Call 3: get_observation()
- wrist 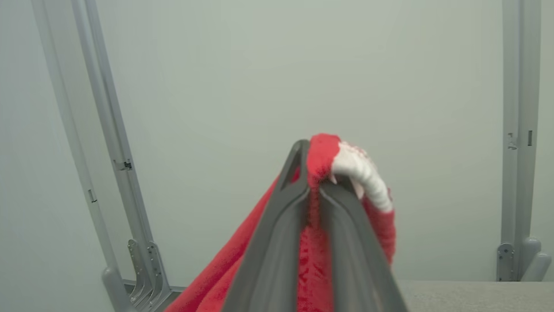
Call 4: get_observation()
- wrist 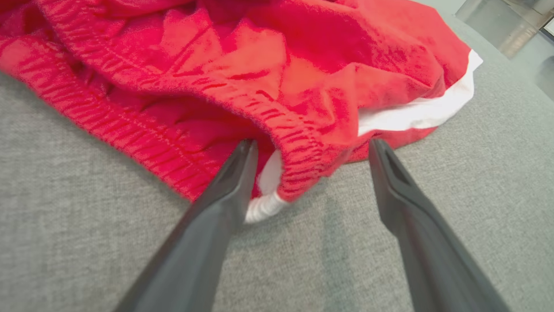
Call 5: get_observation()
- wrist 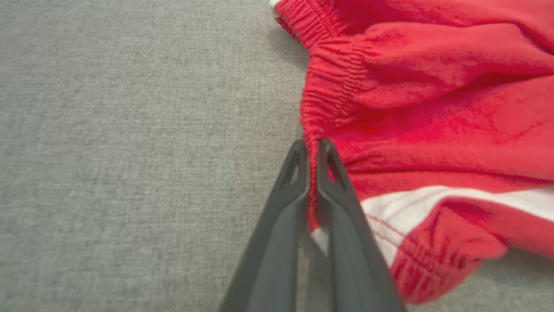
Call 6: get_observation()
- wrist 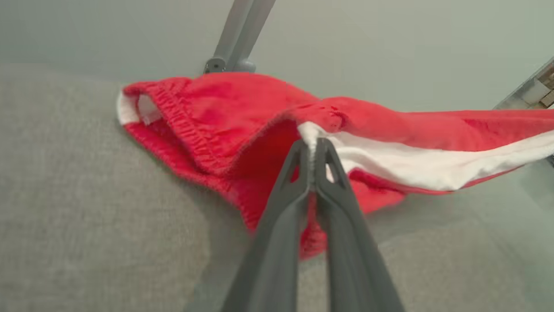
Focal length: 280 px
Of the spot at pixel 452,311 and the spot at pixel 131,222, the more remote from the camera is the spot at pixel 452,311.
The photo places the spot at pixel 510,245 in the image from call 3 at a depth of 61.2 cm.
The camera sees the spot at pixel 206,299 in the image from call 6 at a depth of 17.6 cm.
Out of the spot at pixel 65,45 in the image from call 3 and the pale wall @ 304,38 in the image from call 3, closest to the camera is the pale wall @ 304,38 in the image from call 3.
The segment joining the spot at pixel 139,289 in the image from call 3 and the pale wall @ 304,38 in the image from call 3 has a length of 92.0 cm.
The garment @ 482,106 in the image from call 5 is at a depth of 11.6 cm.
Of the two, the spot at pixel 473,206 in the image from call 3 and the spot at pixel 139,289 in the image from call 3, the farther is the spot at pixel 139,289 in the image from call 3.
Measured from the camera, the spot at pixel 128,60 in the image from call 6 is 44.8 cm away.
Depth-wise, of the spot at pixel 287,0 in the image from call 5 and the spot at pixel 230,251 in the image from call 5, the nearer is the spot at pixel 230,251 in the image from call 5.
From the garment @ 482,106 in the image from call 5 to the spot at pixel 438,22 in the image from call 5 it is 4.5 cm.
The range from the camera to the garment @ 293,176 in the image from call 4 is 9.2 cm.
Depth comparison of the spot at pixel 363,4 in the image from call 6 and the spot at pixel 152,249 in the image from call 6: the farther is the spot at pixel 363,4 in the image from call 6.
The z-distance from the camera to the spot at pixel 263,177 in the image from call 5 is 11.3 cm.
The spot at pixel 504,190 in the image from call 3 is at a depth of 57.9 cm.
